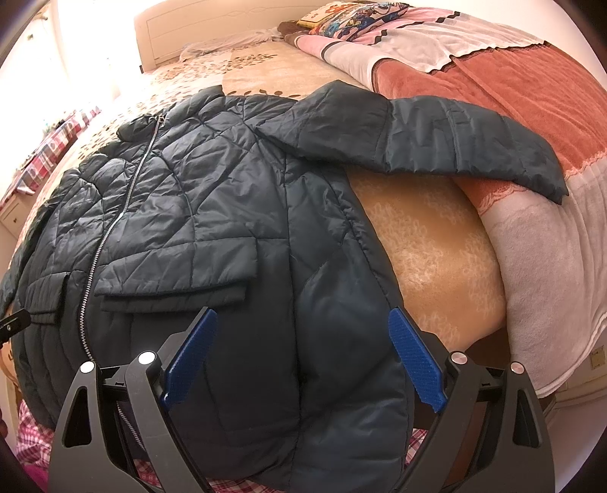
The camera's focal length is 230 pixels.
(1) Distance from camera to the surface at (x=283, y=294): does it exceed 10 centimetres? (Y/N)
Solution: Y
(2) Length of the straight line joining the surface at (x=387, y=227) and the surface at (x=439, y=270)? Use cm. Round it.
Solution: ~7 centimetres
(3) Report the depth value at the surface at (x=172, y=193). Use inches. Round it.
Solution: 9 inches.
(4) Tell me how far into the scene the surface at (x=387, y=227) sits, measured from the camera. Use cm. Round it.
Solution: It's about 23 centimetres away.
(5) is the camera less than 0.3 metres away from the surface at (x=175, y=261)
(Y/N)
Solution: Y
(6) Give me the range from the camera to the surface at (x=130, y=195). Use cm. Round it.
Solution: 26 centimetres, roughly.
